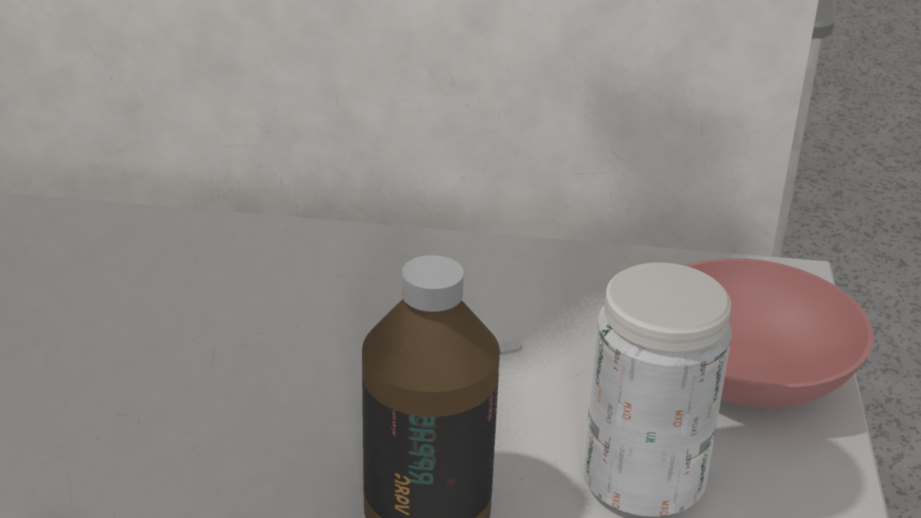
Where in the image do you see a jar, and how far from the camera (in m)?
(656, 388), 0.674 m

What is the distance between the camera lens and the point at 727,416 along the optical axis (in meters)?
0.803

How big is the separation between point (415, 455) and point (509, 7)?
2.035 ft

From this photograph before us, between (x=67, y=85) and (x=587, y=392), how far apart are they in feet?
2.284

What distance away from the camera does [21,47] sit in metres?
1.266

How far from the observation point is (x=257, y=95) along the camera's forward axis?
126.6cm

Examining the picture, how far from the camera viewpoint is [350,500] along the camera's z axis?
732 mm

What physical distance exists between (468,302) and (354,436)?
0.513ft

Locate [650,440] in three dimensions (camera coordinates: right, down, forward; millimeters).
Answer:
(98, 94, 692)

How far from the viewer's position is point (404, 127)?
1267 millimetres

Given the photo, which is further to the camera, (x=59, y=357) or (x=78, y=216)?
(x=78, y=216)

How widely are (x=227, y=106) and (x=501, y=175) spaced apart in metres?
0.270

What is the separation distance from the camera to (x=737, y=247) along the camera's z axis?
1296 mm

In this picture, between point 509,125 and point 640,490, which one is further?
point 509,125

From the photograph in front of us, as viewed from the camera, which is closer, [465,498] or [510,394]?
[465,498]

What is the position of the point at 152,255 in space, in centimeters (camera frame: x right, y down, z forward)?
(-21.6, -0.3, 93.5)

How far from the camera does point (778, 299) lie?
2.860 feet

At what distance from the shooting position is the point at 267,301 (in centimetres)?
89.2
